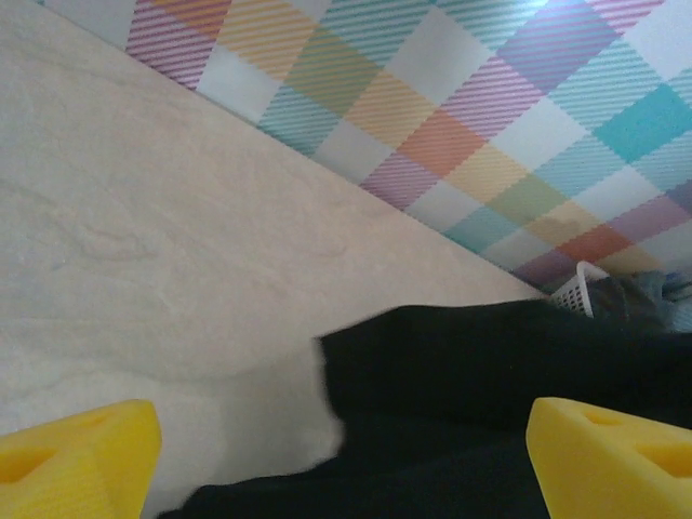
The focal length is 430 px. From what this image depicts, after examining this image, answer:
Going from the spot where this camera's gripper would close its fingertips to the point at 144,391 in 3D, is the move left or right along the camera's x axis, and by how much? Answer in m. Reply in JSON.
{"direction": "left", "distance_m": 0.170}

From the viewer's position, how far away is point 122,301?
15.20 inches

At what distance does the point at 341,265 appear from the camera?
55.0cm

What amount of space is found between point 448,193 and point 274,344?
0.361 m

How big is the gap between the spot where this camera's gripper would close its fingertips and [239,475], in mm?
337

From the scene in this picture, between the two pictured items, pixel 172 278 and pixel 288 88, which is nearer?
pixel 172 278

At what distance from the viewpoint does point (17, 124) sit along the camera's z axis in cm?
40.1

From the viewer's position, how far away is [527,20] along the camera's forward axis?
1.424ft

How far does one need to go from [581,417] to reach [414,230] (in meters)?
0.595

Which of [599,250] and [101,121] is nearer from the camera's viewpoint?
[101,121]

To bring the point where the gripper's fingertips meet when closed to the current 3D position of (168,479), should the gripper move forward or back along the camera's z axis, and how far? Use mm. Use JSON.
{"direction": "forward", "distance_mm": 253}

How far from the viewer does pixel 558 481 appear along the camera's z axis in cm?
8.2

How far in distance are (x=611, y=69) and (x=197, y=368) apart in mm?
540

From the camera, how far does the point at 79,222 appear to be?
1.293 feet

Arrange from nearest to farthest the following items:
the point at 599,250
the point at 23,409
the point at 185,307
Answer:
the point at 23,409 < the point at 185,307 < the point at 599,250

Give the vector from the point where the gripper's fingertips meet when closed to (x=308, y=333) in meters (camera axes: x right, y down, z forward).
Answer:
(-0.036, 0.047, 0.387)

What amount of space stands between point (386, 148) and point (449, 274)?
0.220 m

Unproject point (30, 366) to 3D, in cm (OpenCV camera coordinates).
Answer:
(-24.1, 8.2, 32.8)

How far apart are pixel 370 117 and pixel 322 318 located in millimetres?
266

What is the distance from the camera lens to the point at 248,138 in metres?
0.555

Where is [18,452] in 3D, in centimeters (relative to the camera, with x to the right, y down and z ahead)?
(-5.4, 3.2, 7.1)

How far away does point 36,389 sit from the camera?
1.063 ft

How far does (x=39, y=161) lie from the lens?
398mm

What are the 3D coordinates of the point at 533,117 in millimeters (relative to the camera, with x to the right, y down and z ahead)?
(242, -179, 526)

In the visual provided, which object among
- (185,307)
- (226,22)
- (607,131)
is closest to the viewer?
(185,307)

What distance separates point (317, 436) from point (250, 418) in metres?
0.075

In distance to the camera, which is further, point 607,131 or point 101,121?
point 607,131
